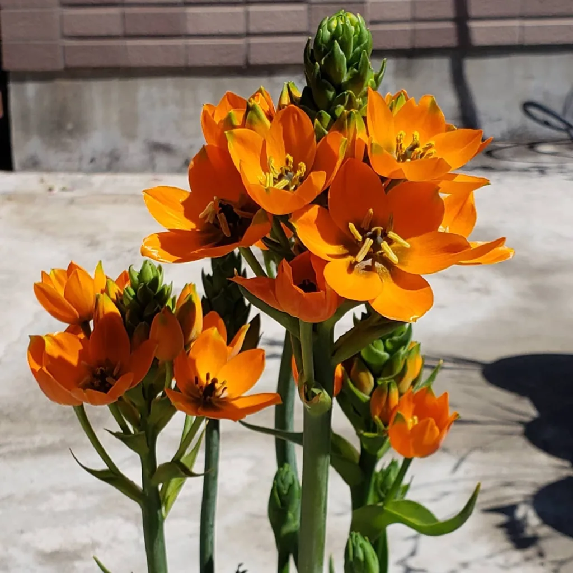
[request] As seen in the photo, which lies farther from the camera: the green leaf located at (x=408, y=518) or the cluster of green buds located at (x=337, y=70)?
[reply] The green leaf.
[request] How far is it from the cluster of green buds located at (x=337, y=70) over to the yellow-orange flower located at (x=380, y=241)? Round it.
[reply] 5 cm.
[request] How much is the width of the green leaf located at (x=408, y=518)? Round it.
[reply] 1 cm.
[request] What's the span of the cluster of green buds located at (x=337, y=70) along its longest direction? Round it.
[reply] 4 cm.
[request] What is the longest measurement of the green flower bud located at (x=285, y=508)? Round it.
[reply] 3 cm.
